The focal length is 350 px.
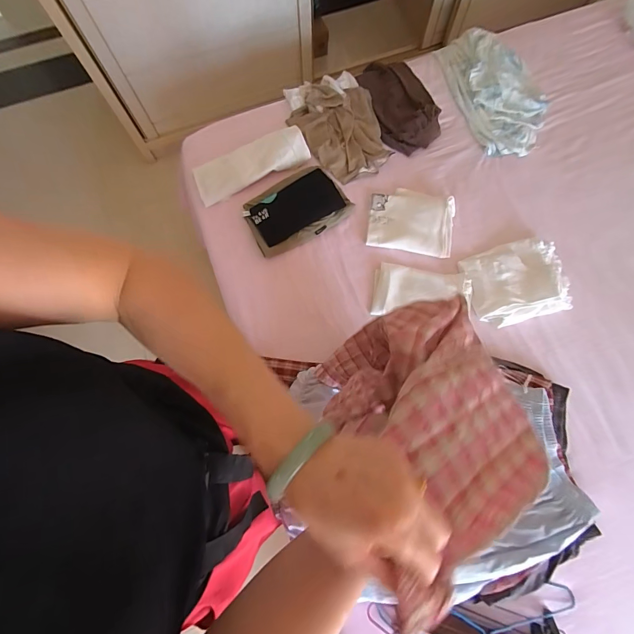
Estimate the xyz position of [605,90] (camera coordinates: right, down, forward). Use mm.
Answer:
(951, -748, 1153)

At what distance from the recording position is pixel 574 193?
105.2cm

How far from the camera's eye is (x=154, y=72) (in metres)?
1.281

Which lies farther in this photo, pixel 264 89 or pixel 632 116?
pixel 264 89

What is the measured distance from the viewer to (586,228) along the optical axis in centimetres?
101.9

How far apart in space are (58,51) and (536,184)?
2.260 m

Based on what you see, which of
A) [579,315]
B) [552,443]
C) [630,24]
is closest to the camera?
[552,443]

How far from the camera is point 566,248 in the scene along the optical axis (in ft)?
3.273

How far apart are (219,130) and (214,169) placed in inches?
7.53

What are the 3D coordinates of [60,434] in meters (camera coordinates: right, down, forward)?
(-0.140, 0.064, 0.194)

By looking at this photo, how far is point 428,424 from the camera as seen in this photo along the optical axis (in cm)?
31.9

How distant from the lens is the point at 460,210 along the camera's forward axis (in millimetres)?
1024

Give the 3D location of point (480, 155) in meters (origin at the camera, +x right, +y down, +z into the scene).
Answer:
(0.505, -0.497, 1.081)

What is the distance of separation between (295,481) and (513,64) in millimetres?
1463

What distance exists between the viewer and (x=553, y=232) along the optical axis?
0.999 meters

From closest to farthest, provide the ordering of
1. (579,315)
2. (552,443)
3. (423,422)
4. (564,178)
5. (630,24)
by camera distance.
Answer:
1. (423,422)
2. (552,443)
3. (579,315)
4. (564,178)
5. (630,24)

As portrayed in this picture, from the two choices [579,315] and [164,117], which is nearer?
[579,315]

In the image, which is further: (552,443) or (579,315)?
(579,315)

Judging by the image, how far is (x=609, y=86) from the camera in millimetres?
1157

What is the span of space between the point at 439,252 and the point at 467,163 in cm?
33.3

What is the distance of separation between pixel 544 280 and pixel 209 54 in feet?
4.537

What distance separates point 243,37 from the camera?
1301mm

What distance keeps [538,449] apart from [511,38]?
149.5 centimetres
